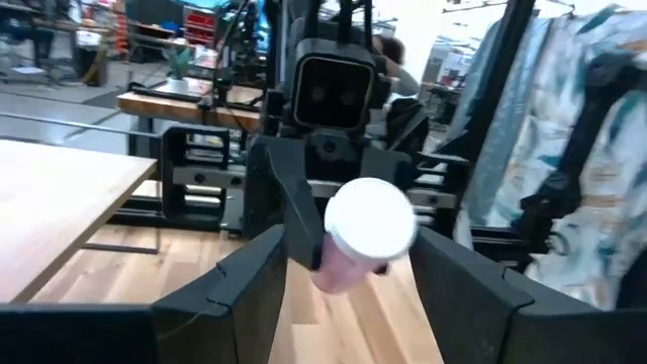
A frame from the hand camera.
How long is a straight line from the fingertips to the white cap at x=371, y=219?
Answer: About 1.5 centimeters.
